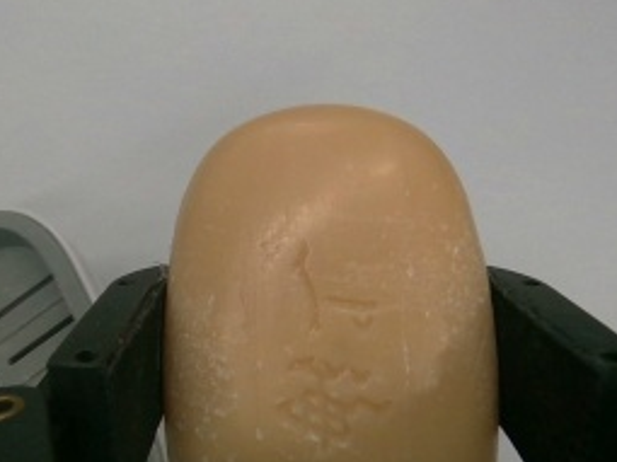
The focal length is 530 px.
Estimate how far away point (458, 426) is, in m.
0.07
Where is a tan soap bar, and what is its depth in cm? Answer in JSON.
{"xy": [332, 373], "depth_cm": 7.2}
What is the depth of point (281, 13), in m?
0.27
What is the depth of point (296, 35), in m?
0.27
